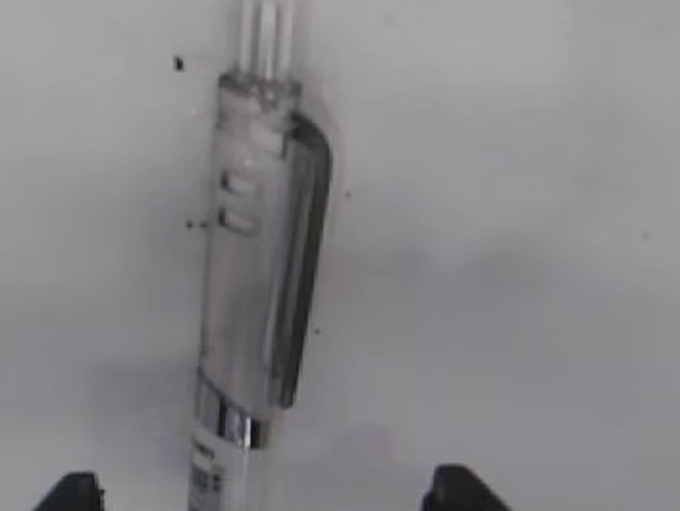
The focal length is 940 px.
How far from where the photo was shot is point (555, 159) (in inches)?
5.14

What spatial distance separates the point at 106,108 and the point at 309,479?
65mm

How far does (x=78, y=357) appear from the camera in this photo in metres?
0.139

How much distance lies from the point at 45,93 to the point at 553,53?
66 millimetres

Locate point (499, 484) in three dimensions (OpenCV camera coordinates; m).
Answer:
(0.025, 0.036, 0.149)

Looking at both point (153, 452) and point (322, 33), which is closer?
point (322, 33)

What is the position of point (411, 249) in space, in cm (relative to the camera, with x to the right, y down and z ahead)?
(1.0, -0.1, 13.4)

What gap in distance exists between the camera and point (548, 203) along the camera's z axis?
0.133 meters

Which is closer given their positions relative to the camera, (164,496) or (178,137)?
(178,137)

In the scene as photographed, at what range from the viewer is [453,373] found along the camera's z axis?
0.142 metres

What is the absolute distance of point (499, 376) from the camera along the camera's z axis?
5.60 inches

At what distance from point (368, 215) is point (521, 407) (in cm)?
3.9

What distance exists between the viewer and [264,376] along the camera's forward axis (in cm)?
13.1

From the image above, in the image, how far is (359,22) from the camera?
123 mm

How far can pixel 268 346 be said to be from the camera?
130 millimetres

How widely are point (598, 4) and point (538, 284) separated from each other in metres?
0.038

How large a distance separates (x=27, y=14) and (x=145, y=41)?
0.60 inches

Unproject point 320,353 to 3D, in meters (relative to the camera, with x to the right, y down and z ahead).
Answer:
(-0.003, 0.015, 0.140)

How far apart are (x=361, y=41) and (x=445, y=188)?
0.076ft

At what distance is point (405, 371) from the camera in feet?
0.464
